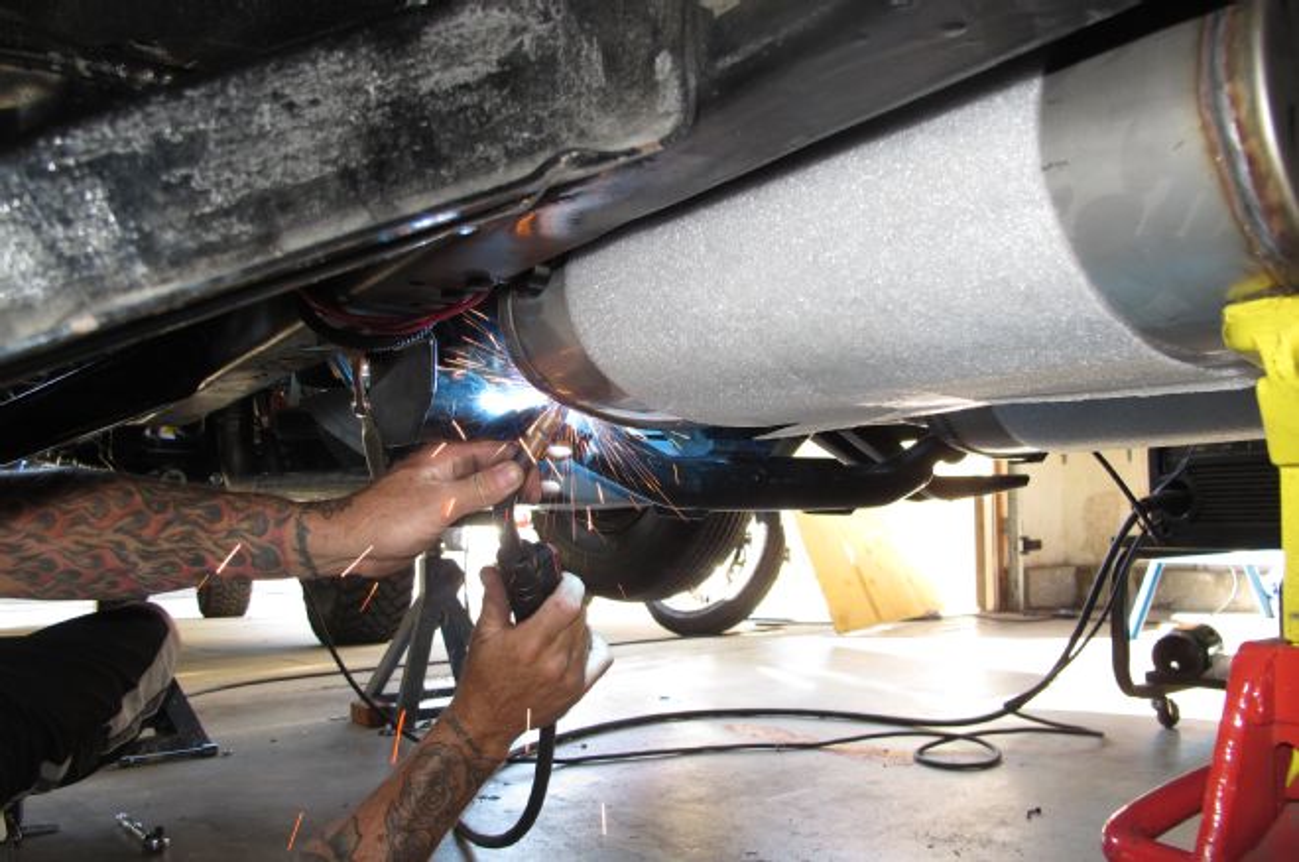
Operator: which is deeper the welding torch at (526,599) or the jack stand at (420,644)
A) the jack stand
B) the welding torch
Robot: A
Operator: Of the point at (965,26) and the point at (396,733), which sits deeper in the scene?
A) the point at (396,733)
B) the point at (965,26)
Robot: A
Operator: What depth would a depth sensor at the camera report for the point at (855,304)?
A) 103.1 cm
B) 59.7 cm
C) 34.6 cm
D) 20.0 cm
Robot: A
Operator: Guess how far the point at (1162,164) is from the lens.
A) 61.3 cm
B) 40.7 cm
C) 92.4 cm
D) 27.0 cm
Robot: C
